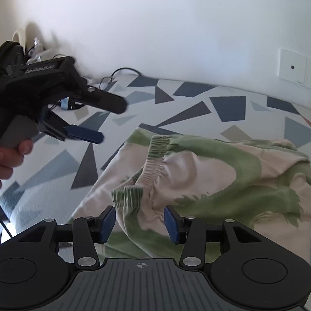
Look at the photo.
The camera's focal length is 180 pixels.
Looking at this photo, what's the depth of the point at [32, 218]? 23.9 centimetres.
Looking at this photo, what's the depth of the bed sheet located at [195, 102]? 43.5 centimetres.
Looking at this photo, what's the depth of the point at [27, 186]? 29.3 centimetres.
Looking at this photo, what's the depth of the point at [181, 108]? 42.2 centimetres.
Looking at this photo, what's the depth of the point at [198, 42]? 45.6 centimetres.
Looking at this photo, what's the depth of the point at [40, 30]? 58.3 centimetres.
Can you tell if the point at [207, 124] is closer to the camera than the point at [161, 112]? Yes.
